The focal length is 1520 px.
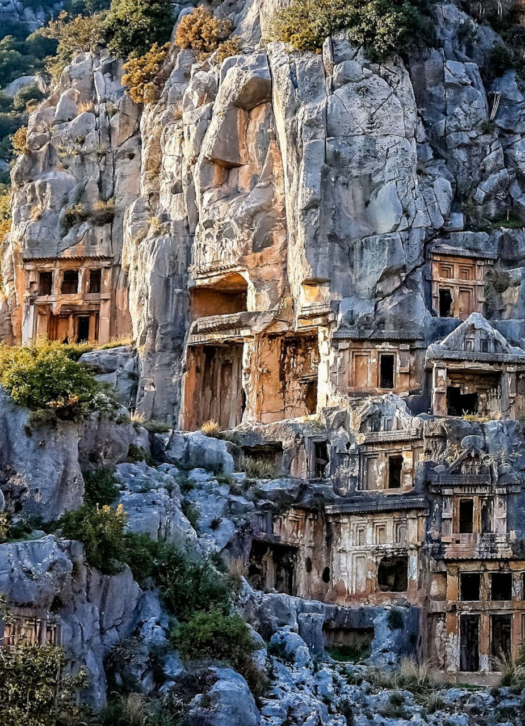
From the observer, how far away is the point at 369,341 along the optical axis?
56.2 m

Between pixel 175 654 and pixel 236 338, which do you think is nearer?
pixel 175 654

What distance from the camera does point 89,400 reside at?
136ft

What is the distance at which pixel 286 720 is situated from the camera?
36.8m

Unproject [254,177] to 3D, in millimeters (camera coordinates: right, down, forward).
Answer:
(-319, -7444, 61000)

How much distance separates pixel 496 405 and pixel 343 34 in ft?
52.9

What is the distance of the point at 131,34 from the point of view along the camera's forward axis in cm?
7075

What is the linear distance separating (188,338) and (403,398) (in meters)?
10.4

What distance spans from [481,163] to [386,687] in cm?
2724

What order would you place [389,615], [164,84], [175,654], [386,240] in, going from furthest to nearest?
[164,84], [386,240], [389,615], [175,654]

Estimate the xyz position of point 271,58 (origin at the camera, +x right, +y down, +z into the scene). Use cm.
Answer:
(36, -1216, 6053)

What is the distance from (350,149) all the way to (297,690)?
25614 mm

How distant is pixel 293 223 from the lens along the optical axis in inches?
2291

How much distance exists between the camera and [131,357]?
2447 inches

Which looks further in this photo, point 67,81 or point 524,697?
point 67,81

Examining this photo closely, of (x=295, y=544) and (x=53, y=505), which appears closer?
(x=53, y=505)

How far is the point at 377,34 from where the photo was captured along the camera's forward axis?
2352 inches

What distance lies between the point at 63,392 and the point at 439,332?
19769 mm

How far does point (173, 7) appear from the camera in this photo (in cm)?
7094

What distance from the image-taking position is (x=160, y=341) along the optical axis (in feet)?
202

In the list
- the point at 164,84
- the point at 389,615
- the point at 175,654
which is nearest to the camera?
the point at 175,654

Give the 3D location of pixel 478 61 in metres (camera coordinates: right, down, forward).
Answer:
(9.24, -12.89, 64.88)

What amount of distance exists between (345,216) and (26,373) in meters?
20.1
